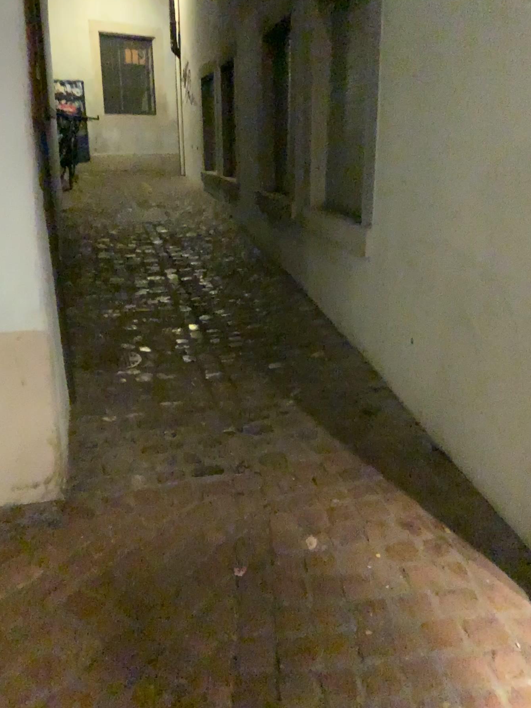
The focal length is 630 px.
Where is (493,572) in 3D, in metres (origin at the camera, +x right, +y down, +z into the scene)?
(0.64, 0.61, 1.81)

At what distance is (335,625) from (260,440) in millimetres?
951

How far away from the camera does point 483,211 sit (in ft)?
6.48

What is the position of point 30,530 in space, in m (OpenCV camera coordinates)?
(-0.71, 0.53, 1.91)

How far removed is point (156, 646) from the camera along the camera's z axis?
1.57 m

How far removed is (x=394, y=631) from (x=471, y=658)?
0.62 feet

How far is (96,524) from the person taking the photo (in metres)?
1.97

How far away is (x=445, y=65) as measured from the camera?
2.13 metres

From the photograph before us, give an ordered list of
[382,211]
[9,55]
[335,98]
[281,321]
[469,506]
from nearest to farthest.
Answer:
1. [9,55]
2. [469,506]
3. [382,211]
4. [335,98]
5. [281,321]

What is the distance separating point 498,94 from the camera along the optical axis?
1.83 metres

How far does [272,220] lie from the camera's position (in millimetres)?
4866

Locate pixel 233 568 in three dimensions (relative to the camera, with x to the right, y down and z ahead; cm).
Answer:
(-9, 62, 185)

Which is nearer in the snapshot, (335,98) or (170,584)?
(170,584)

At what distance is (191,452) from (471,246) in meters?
1.25

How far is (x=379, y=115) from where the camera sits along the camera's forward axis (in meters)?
2.75

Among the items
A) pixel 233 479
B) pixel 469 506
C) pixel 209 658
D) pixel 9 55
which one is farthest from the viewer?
pixel 233 479

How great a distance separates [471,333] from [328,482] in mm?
709

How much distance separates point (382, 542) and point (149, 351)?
1754mm

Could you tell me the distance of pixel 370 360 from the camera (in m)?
3.11

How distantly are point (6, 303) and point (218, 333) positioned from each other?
5.72 ft

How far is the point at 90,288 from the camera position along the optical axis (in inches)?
168

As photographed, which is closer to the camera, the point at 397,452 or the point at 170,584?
the point at 170,584

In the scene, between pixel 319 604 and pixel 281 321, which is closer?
pixel 319 604
